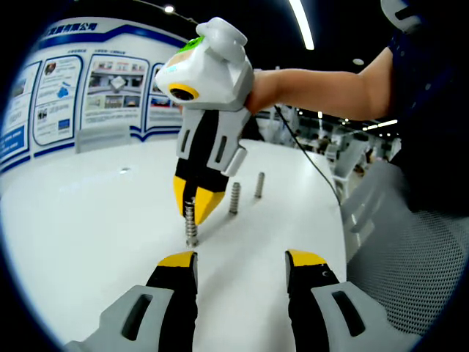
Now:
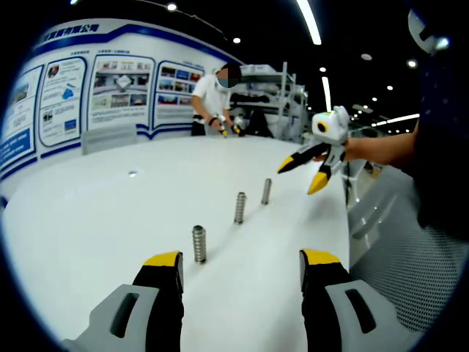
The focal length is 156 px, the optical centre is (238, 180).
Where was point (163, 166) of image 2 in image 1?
[156, 164]
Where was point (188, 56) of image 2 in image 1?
hidden
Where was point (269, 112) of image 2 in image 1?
[260, 116]
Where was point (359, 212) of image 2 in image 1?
[351, 205]
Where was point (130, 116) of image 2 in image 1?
[123, 117]
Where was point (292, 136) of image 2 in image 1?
[283, 140]
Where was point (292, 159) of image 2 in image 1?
moved
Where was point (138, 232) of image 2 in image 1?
[132, 223]
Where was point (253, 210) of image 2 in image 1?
[247, 202]
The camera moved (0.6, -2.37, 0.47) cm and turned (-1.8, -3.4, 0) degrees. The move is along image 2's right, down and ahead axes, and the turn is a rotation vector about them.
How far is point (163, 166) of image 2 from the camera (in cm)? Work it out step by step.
Same point in image 1: (156, 164)
Lens distortion: too large to triangulate
Estimated depth ≈ 50.1 cm
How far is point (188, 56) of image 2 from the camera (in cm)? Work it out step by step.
Same point in image 1: hidden, so can't triangulate
Estimated depth ≈ 188.6 cm
